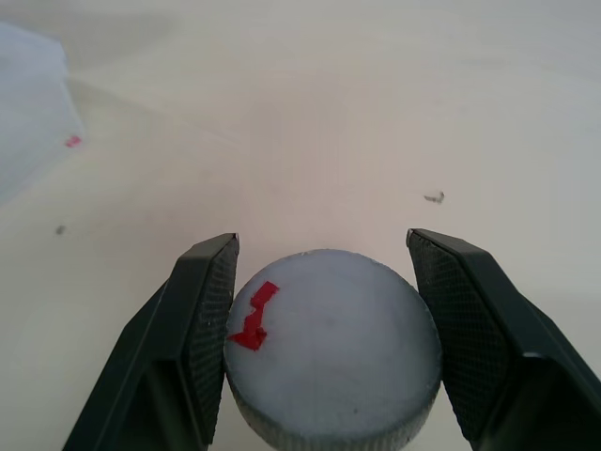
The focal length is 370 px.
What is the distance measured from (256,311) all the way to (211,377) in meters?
0.02

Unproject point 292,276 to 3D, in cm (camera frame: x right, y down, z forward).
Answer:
(-0.1, 1.2, 8.4)

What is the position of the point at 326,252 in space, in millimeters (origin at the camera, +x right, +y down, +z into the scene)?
(7, 7, 90)

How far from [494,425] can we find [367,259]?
4.0cm

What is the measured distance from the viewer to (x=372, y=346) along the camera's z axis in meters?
0.07

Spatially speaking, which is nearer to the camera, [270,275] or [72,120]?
[270,275]

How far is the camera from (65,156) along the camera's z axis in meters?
0.20

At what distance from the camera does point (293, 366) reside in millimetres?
70

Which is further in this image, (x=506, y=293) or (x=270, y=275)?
(x=270, y=275)

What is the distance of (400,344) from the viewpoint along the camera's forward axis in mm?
74

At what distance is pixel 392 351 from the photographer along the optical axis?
0.07 meters

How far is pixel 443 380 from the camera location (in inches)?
3.13

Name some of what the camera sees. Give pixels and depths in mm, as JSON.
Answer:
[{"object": "lid", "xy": [331, 358], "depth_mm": 71}]

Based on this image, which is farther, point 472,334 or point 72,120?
point 72,120

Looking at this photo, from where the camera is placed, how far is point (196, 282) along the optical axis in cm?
7.1

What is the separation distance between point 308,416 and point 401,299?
0.03 m

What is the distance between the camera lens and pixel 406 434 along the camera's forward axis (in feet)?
0.22
